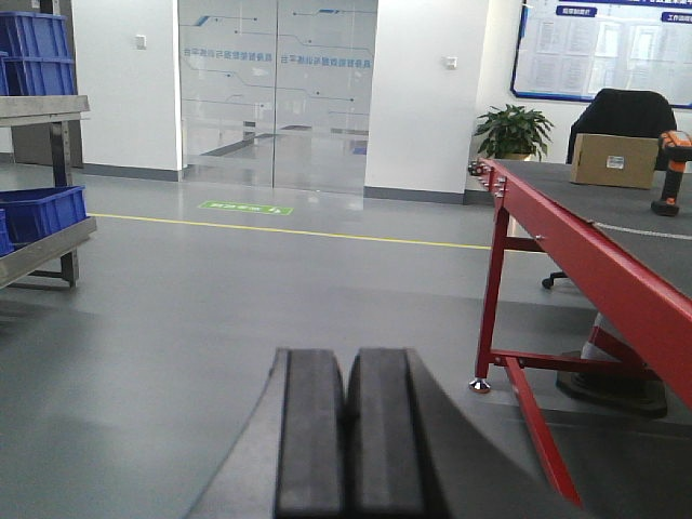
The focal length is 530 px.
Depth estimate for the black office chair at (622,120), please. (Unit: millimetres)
The camera is 2922 mm from the black office chair at (622,120).

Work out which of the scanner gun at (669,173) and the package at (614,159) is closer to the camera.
The scanner gun is closest.

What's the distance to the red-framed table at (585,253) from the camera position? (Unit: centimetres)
Roughly 100.5 cm from the viewpoint.

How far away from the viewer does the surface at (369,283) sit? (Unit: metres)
It's about 2.793 m away.

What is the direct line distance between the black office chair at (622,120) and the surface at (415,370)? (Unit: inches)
Around 128.4 in.

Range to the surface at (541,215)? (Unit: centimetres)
About 130.9 cm.

